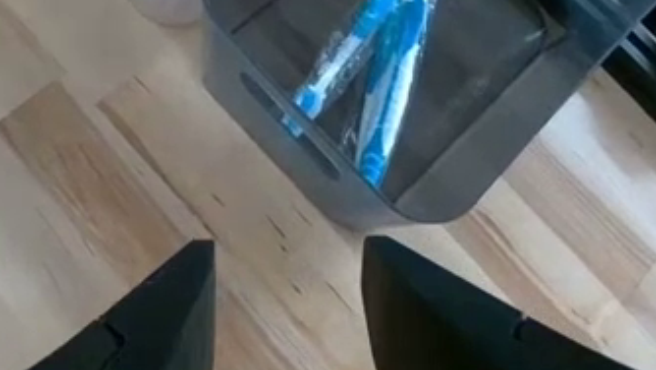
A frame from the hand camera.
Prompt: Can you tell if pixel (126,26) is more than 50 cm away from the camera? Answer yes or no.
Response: no

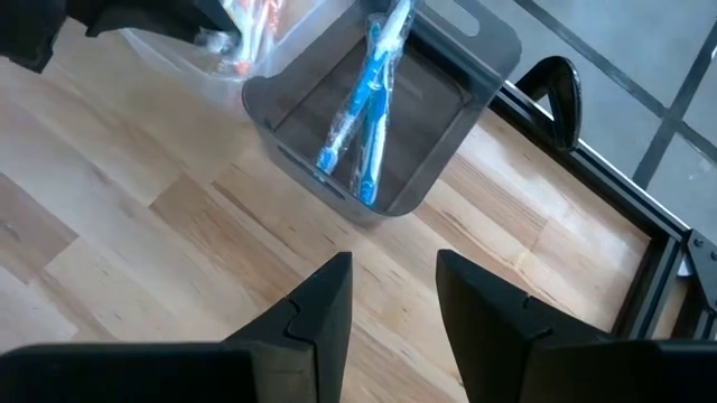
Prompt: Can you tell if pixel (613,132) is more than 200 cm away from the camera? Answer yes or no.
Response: no

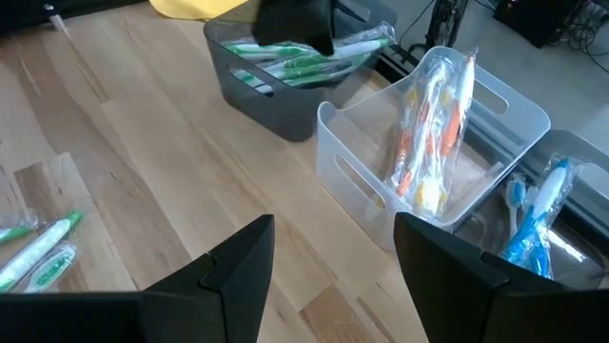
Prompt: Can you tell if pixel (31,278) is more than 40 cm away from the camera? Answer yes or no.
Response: no

